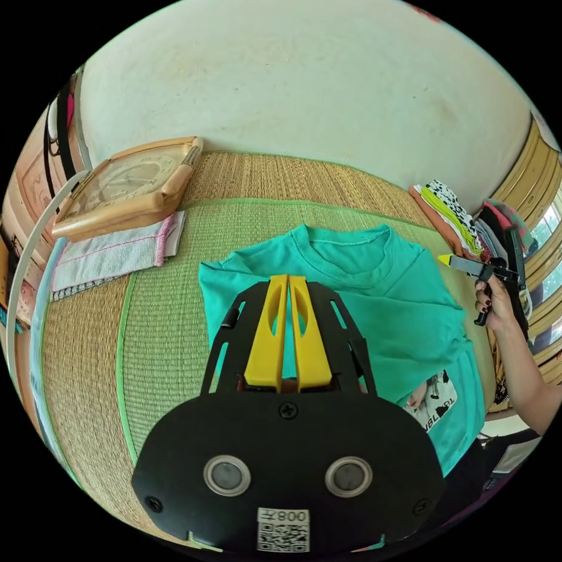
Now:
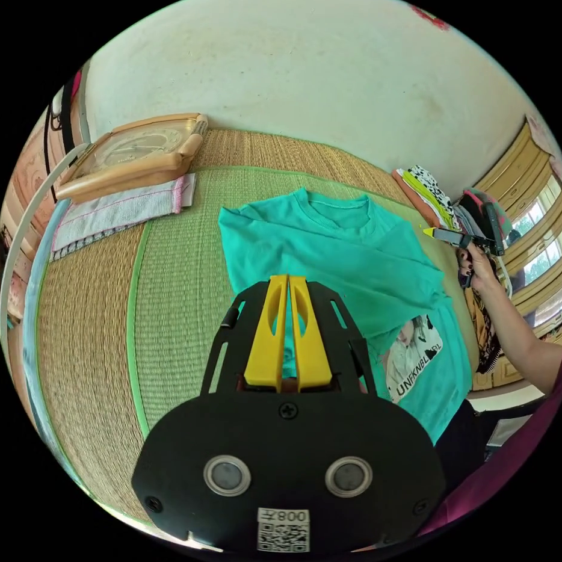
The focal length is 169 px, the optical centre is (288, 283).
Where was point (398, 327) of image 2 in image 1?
[407, 394]
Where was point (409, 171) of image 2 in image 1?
[427, 186]
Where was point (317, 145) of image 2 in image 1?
[326, 164]
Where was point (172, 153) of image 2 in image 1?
[155, 191]
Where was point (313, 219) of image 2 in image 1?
[314, 267]
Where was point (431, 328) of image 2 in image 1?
[446, 381]
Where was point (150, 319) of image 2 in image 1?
[136, 384]
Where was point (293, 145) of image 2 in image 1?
[299, 167]
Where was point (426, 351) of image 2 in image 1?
[438, 409]
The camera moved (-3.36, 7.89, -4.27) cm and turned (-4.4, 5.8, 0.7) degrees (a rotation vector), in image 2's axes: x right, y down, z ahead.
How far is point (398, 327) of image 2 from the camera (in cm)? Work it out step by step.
Match in image 1: (407, 394)
Lens distortion: too large to triangulate
Depth ~ 27.8 cm
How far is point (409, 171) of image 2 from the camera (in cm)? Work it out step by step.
Match in image 1: (427, 186)
Lens distortion: too large to triangulate
Depth ~ 60.7 cm
